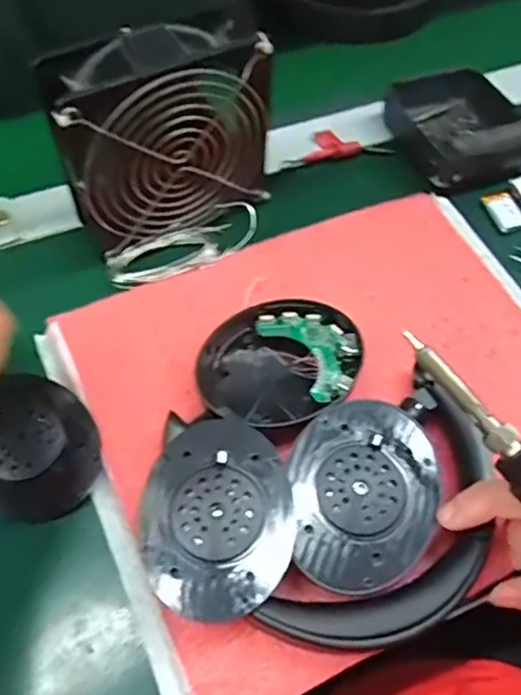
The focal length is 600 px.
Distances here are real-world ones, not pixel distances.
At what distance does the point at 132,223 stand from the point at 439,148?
0.687 feet

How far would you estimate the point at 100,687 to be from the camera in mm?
396

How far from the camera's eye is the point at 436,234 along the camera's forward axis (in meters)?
0.400

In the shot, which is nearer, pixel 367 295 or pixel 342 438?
pixel 342 438

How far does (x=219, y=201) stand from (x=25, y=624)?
11.93 inches

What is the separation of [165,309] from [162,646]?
18.7 centimetres

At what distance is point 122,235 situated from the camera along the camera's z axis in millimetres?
365

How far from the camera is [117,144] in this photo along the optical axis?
310mm

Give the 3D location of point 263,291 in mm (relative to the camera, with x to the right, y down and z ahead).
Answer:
(2, -35, 370)

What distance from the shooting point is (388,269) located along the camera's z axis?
0.383 meters

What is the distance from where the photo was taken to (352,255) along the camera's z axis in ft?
1.251

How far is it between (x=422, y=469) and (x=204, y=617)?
12.0 cm

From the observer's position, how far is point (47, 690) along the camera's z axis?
38.0cm

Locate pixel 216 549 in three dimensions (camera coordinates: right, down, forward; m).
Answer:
(-0.019, 0.088, 0.261)

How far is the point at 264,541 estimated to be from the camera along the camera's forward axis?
267 millimetres

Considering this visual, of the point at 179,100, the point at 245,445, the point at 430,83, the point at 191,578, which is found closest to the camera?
the point at 191,578

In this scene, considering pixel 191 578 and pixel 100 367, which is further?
pixel 100 367

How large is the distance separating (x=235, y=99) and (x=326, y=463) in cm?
20.4

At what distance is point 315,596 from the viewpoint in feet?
0.875

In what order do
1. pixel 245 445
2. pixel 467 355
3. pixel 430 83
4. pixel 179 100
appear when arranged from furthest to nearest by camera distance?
pixel 430 83 → pixel 467 355 → pixel 179 100 → pixel 245 445

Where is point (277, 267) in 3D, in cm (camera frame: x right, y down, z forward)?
(1.1, -5.0, 37.9)

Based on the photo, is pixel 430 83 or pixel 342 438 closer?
pixel 342 438
